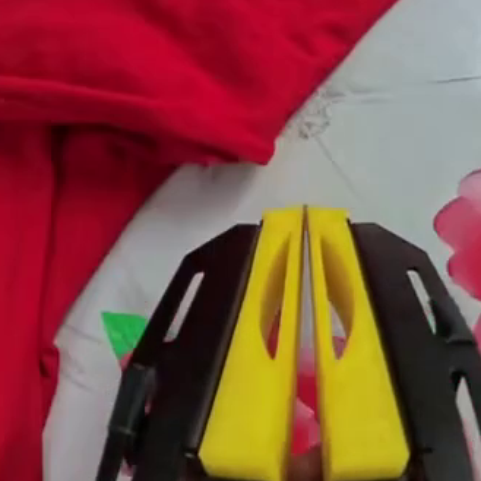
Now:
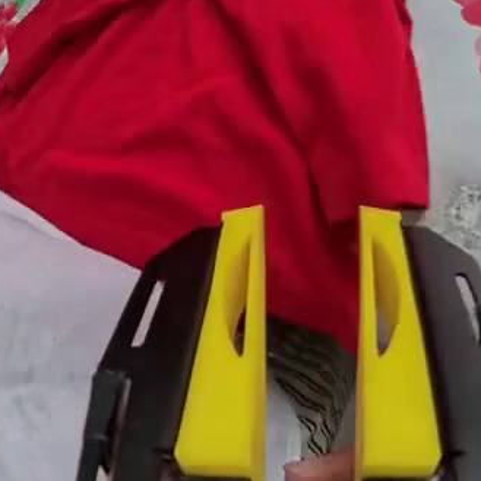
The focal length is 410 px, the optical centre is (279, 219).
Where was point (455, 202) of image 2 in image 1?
out of view
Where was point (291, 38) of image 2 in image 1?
out of view
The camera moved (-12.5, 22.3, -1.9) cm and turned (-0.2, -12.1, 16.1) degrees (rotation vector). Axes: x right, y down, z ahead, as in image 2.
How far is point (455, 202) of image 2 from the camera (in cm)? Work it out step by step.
Same point in image 1: out of view, so can't triangulate
Estimated depth ≈ 20.9 cm
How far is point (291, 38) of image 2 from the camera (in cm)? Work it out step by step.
Same point in image 1: out of view, so can't triangulate
Estimated depth ≈ 23.9 cm
